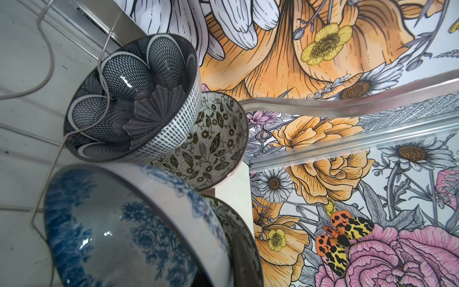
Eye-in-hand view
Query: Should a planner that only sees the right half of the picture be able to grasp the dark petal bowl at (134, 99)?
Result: No.
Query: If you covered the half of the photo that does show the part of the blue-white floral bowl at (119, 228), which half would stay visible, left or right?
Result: Right.
